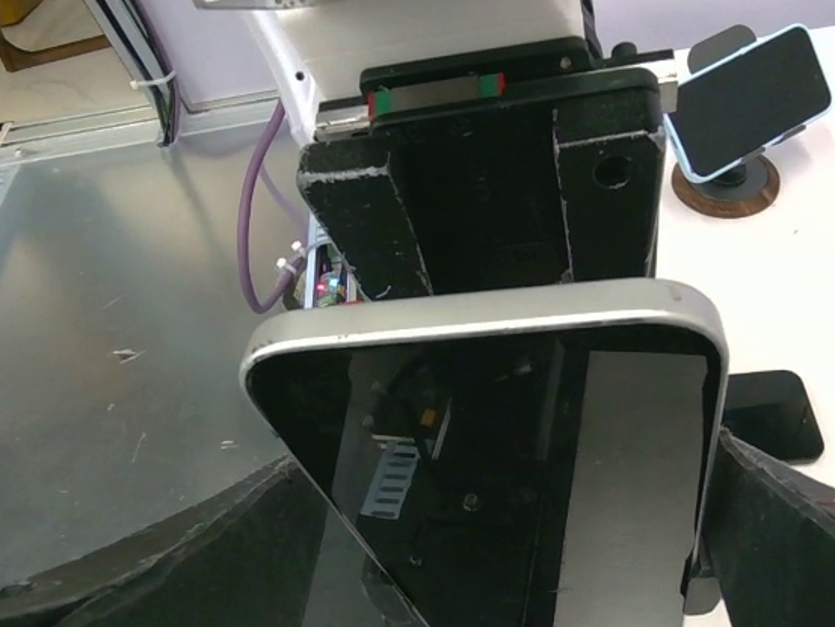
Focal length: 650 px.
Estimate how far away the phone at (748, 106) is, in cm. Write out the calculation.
Actual size ≈ 7.5 cm
Edges: (724, 59), (769, 147)
Apparent size = √((769 − 724)² + (147 − 59)²) = 99 px
Distance from the camera = focal length × actual size ÷ apparent size = 650 × 7.5 ÷ 99 = 49.2 cm
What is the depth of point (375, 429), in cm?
10.4
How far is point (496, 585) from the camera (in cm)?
15.4
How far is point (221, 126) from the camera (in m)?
0.713
